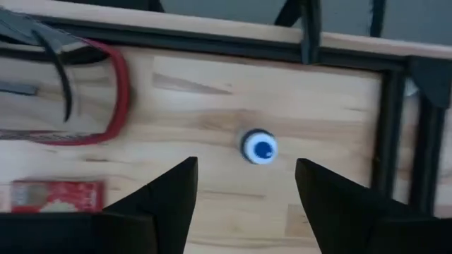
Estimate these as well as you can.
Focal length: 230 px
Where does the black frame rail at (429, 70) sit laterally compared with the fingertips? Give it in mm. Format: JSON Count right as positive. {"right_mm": 248}
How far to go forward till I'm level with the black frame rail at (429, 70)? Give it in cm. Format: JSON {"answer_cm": 20.1}
